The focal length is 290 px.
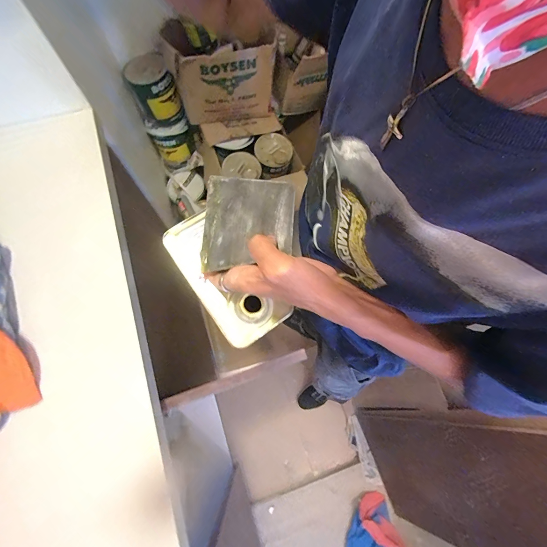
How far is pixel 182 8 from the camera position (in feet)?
3.343

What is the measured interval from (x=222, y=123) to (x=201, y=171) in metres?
0.283

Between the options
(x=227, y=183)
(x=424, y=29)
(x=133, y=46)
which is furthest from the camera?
(x=133, y=46)

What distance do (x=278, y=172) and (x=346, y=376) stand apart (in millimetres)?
943

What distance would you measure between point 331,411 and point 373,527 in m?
0.430

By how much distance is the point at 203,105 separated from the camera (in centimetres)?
114.0

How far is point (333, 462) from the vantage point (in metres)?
1.226

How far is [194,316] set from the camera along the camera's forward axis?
1.422 meters

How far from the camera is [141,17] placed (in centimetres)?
110.8

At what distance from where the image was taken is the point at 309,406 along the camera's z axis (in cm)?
127.9

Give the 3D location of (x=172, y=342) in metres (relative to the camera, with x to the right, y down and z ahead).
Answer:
(-0.461, 0.314, 1.324)

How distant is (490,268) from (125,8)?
4.646 ft

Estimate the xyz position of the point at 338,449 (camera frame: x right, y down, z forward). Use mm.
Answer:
(277, 750, 1242)

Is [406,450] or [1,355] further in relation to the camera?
[406,450]

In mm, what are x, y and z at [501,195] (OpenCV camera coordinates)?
(119, -41, 152)

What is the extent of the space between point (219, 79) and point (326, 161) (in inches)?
38.78

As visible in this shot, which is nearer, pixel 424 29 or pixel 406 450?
pixel 424 29

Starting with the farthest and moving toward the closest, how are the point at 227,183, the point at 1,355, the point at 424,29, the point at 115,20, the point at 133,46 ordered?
the point at 133,46 > the point at 115,20 > the point at 1,355 > the point at 227,183 > the point at 424,29

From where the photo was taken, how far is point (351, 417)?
4.158 ft

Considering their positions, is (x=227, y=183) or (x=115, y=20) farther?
(x=115, y=20)

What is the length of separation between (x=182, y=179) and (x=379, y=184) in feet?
4.283

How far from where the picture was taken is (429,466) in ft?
3.289

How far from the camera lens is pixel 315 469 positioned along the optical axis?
3.990 feet
